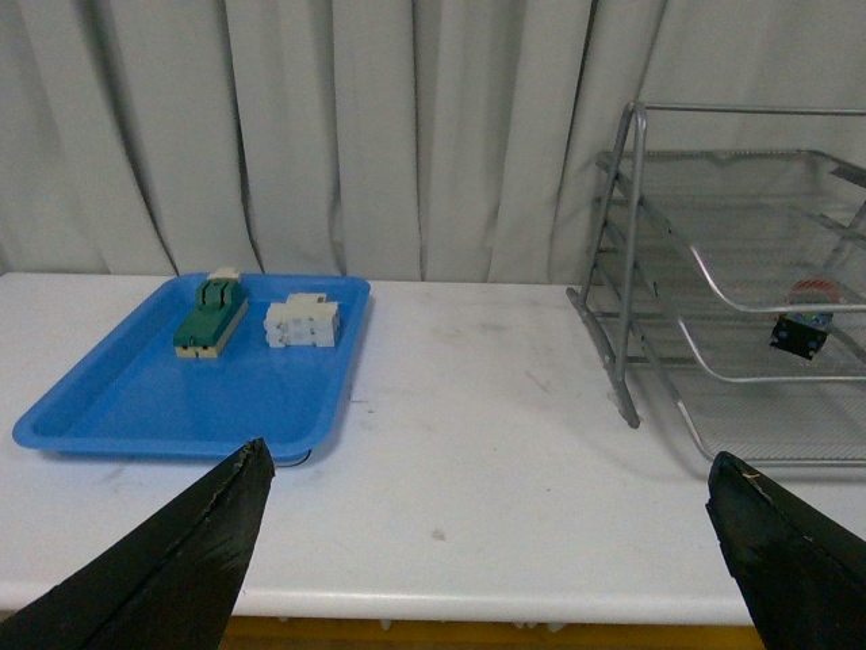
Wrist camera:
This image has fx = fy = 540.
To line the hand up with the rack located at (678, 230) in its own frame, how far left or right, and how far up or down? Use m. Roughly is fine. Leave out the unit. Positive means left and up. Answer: -0.18, -0.07
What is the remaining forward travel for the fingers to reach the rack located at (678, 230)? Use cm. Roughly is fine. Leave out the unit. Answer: 32
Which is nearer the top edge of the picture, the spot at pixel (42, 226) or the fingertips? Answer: the spot at pixel (42, 226)
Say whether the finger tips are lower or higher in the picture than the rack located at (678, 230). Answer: lower
